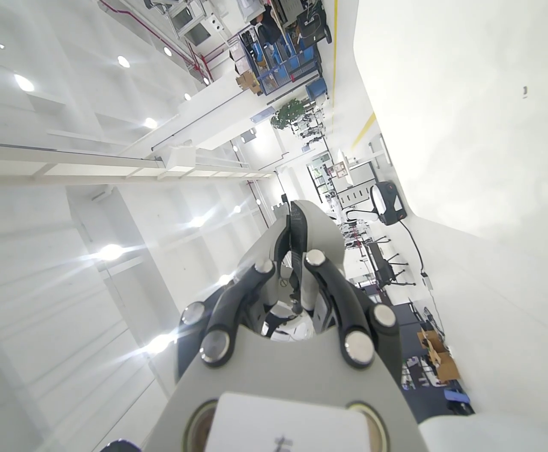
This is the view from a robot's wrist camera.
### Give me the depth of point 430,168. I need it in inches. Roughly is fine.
About 17in.

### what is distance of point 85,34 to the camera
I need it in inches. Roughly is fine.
It's 162in away.

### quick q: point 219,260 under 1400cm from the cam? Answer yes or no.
yes

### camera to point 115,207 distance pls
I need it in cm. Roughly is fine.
427cm or so.

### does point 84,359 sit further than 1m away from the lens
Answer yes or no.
yes

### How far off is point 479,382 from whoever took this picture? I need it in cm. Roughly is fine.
Somewhere near 264cm.

